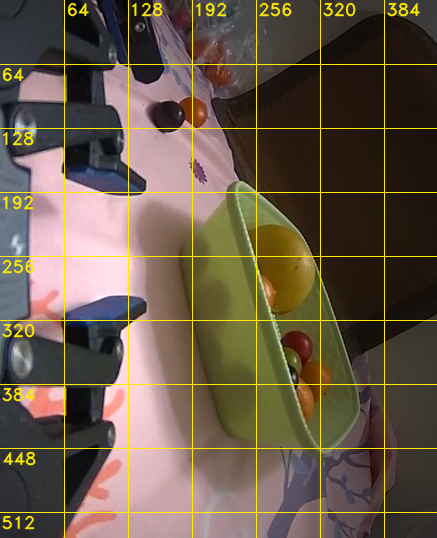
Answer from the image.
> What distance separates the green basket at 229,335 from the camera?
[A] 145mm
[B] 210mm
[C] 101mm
B
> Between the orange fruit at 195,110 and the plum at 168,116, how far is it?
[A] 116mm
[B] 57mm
B
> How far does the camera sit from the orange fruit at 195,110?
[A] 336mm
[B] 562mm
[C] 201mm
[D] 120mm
A
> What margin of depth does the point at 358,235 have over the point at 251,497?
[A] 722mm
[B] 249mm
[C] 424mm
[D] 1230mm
B
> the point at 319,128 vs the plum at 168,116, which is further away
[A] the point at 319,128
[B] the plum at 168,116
A
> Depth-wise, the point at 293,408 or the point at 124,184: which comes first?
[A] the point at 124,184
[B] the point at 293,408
A
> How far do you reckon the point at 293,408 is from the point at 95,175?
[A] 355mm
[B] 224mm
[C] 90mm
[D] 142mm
D
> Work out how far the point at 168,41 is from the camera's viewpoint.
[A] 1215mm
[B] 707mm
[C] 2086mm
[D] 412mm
D
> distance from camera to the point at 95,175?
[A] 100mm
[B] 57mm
A
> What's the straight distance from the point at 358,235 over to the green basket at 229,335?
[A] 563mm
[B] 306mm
B
